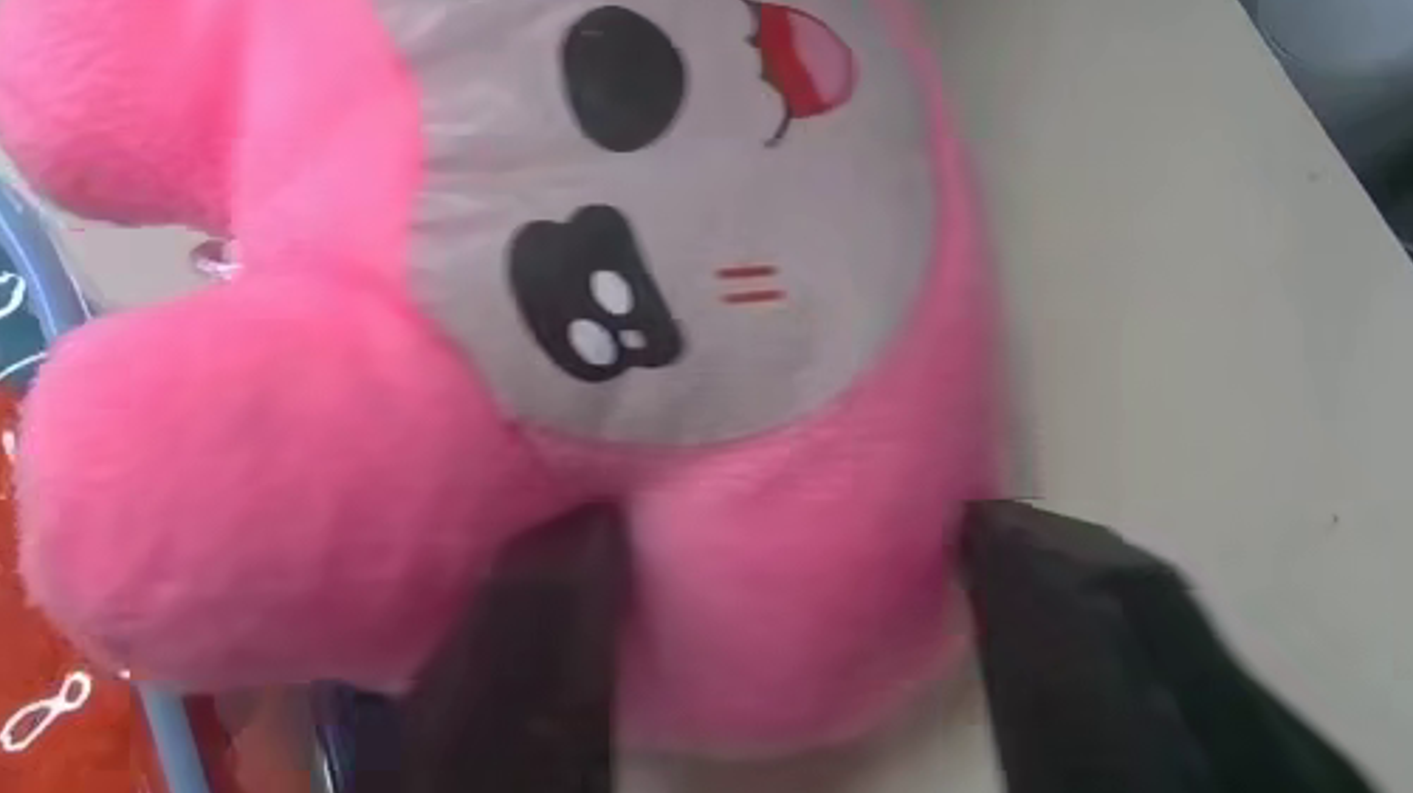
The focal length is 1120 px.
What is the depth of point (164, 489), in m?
0.08
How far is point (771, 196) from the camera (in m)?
0.10
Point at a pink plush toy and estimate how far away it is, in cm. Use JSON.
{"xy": [562, 136], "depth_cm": 9.9}
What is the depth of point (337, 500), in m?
0.09
